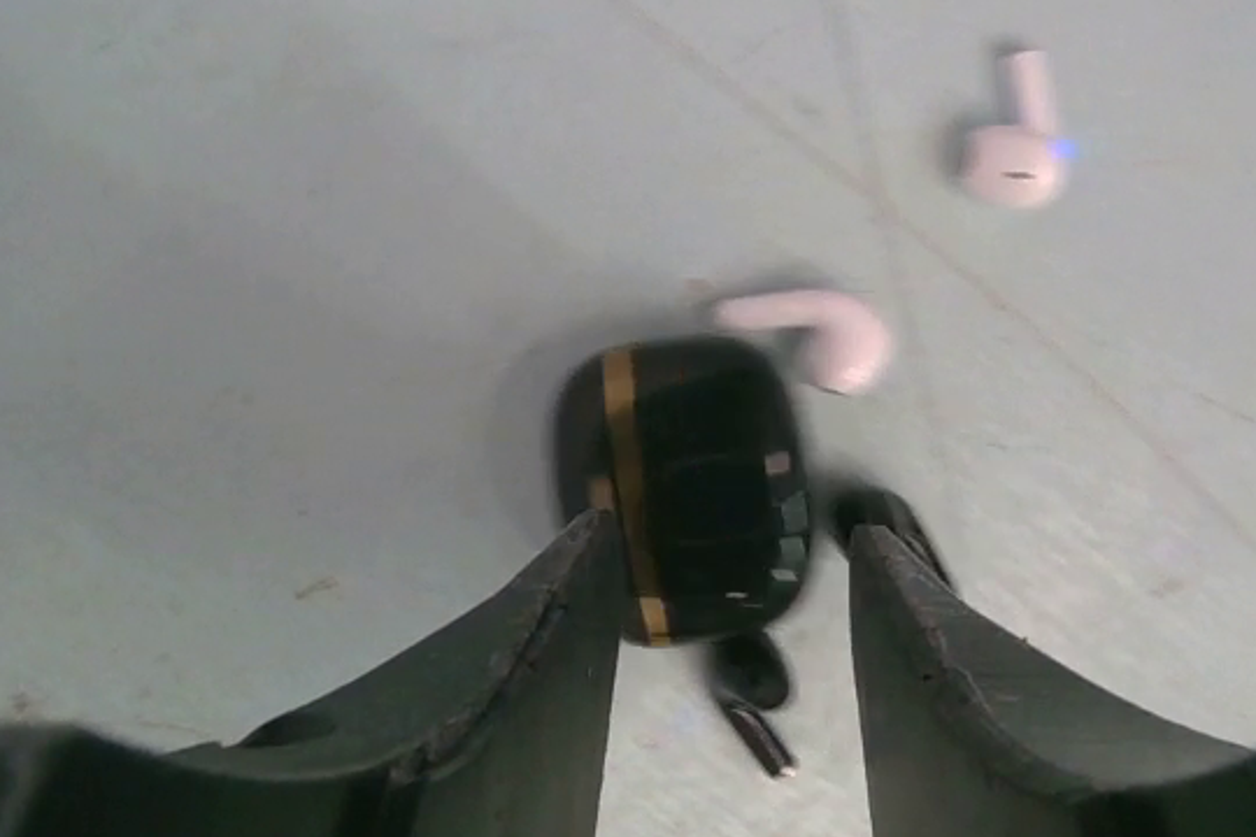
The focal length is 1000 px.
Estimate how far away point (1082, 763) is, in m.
0.065
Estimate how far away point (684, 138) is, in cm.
18.6
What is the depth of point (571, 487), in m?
0.170
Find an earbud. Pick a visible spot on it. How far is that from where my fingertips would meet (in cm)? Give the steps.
Where the fingertips would meet: pixel (725, 544), depth ≈ 14.9 cm
Earbud: pixel (1019, 156), depth ≈ 18.2 cm
Forward = object depth - fingertip depth = 18.2 - 14.9 = 3.3 cm
Right of the fingertips ≈ 5.3 cm
Down from the fingertips ≈ -6.7 cm
Total distance = √(forward² + right² + down²) = √(3.3² + 5.3² + (-6.7)²) = 9.2 cm
